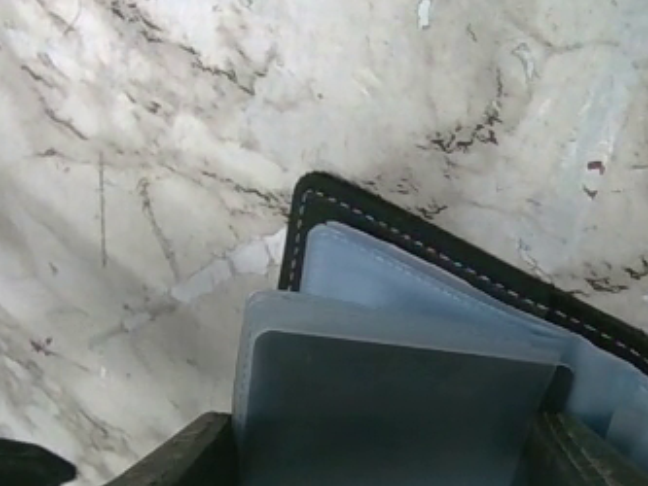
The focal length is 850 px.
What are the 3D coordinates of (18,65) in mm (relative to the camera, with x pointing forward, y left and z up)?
(238, 79, 46)

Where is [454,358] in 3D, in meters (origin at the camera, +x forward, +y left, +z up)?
(0.137, -0.022, -0.019)

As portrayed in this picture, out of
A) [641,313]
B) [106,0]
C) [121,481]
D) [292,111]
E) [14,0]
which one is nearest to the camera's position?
[121,481]

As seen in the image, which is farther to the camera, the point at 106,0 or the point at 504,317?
the point at 106,0

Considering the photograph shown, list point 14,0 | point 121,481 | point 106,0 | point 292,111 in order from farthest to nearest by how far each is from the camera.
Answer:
point 14,0 > point 106,0 > point 292,111 > point 121,481

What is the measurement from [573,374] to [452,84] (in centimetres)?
5.3

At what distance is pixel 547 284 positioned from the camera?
0.462 feet

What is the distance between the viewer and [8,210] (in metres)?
0.27

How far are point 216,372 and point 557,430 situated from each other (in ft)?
0.35

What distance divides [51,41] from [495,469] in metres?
0.15

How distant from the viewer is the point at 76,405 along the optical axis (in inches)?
10.64

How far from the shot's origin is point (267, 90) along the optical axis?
0.18 metres

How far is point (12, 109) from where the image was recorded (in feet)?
0.81

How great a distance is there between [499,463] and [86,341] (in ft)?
0.48

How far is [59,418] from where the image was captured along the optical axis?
281 millimetres

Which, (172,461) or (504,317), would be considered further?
(504,317)

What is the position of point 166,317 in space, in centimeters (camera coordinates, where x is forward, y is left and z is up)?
(22.2, 4.0, -2.0)

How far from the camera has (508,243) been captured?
0.475ft

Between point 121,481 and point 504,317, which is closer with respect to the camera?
point 121,481

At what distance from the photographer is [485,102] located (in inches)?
5.55

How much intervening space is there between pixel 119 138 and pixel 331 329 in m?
0.10

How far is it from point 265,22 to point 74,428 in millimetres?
161

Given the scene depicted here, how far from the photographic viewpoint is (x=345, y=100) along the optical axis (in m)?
0.16
